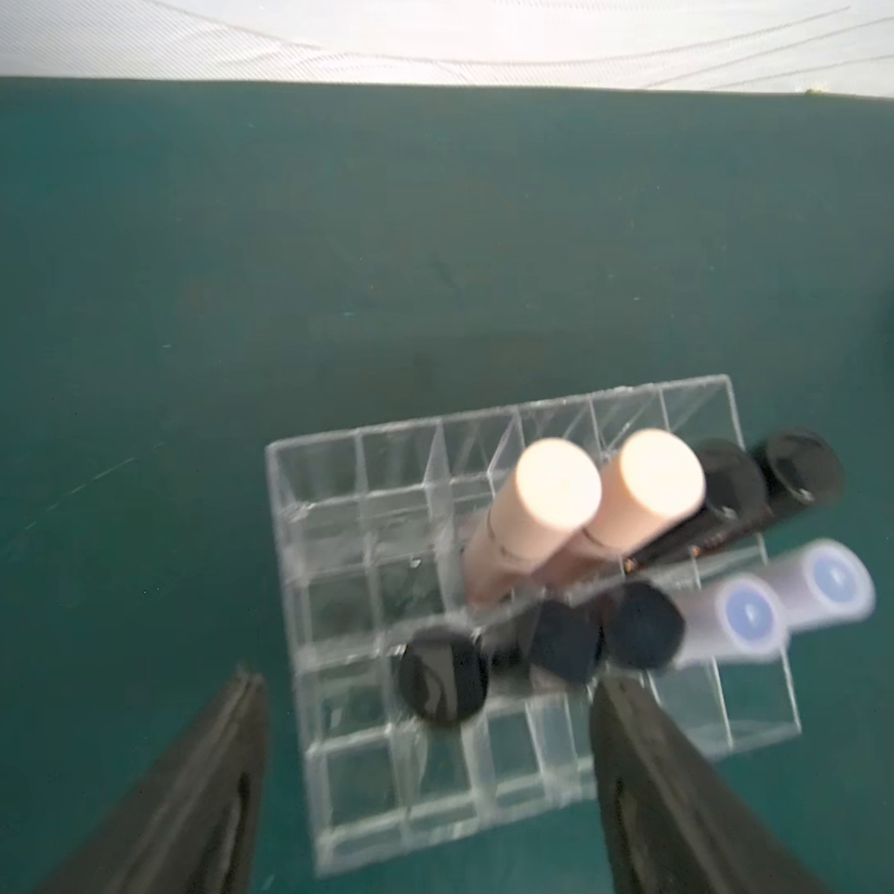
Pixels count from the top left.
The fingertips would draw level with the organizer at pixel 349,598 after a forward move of 8.5 cm.
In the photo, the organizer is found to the left of the gripper.
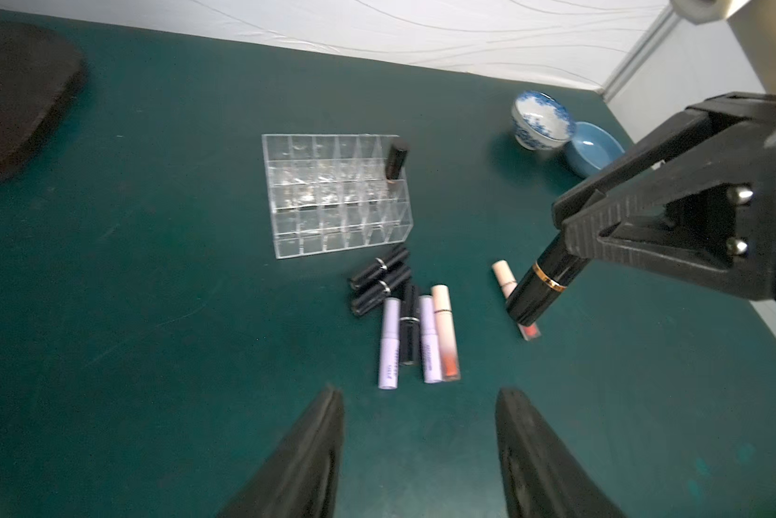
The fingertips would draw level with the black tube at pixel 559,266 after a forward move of 6.8 cm.
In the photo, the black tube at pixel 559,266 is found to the right of the gripper.
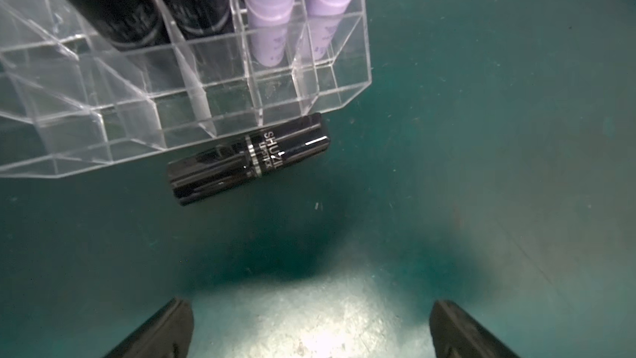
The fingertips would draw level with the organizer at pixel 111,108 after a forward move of 5.7 cm.
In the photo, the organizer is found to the left of the gripper.
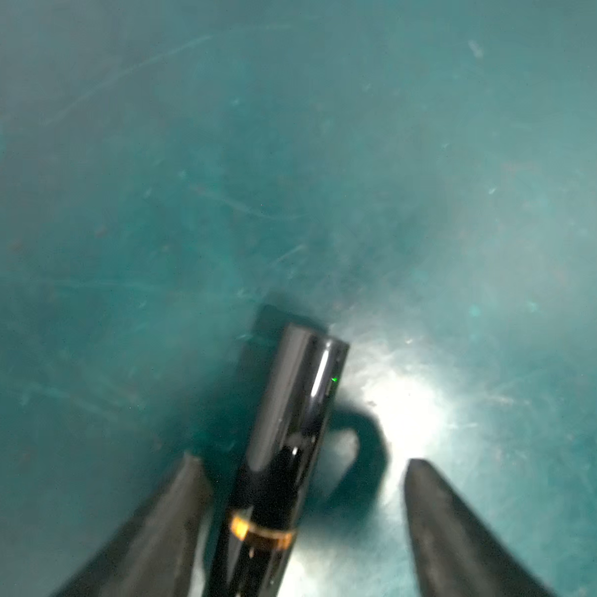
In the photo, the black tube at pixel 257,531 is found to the left of the gripper.
